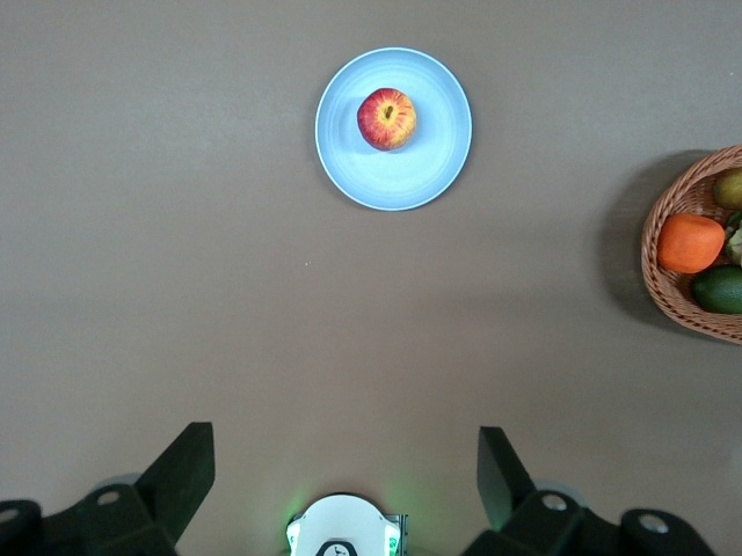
If you rescaled a life-size picture of the blue plate at (402, 178) to the real size of the apple, would it get smaller?
=> yes
Would tapping the oval wicker basket at (691, 191) from the left move it closer to the middle of the image?
=> no
If the robot must push one through a tight opening, which is the riskier choice, the apple or the blue plate at (402, 178)?
=> the blue plate
